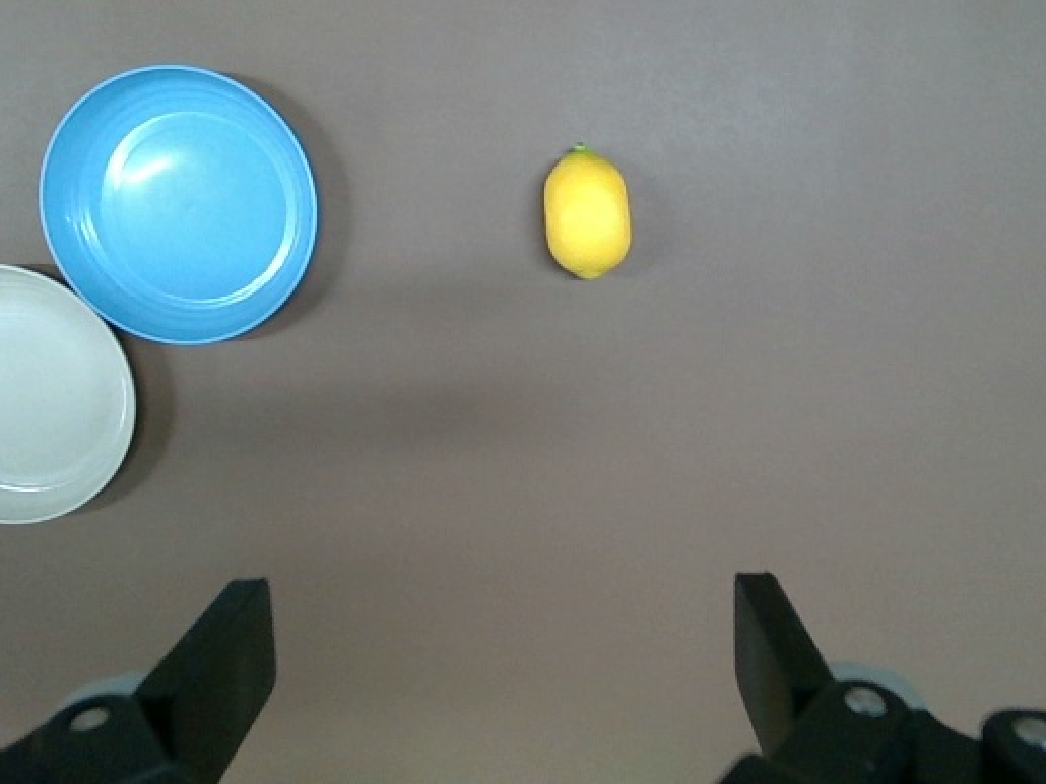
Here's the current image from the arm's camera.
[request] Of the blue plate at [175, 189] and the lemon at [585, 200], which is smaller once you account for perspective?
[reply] the lemon
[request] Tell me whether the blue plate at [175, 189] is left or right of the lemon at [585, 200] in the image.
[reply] left
